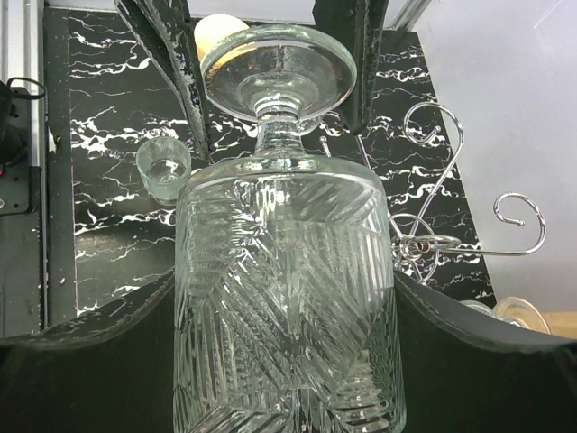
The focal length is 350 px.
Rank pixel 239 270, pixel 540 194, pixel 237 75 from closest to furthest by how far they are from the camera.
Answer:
pixel 239 270 → pixel 237 75 → pixel 540 194

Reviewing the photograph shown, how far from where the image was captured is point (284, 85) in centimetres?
11.9

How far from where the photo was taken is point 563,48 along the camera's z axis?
50.6cm

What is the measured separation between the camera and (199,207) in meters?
0.10

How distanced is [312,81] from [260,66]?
19 millimetres

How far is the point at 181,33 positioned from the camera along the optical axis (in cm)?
10.8

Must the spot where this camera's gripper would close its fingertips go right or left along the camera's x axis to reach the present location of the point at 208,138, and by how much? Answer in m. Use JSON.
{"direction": "left", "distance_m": 0.028}

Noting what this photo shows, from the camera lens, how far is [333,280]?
0.09m

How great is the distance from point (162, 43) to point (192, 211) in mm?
78

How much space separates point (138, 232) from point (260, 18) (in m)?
0.49

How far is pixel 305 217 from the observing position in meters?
0.09

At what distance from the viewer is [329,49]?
0.11 metres

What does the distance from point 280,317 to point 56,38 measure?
716mm

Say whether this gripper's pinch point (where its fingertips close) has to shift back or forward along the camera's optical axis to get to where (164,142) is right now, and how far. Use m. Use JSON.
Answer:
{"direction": "forward", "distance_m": 0.318}

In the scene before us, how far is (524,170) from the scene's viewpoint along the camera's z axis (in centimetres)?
58.2

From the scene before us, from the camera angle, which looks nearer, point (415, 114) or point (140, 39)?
point (140, 39)

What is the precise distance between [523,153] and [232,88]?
2.024 feet

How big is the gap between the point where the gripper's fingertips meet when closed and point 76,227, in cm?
47.8

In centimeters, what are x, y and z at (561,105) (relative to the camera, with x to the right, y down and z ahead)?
(39.7, -16.9, 51.5)

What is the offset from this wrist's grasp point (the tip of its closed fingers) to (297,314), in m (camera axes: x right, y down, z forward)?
(0.003, 0.002, -0.067)

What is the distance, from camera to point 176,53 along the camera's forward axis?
0.11 metres

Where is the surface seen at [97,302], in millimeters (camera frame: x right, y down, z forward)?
(-273, 116, 492)

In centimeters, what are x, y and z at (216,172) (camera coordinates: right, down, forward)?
(-2.1, -1.3, 9.9)

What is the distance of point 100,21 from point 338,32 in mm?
648

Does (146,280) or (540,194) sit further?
(540,194)

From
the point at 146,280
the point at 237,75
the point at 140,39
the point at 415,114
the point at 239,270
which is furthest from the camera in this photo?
the point at 415,114

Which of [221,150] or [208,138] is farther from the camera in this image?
[221,150]
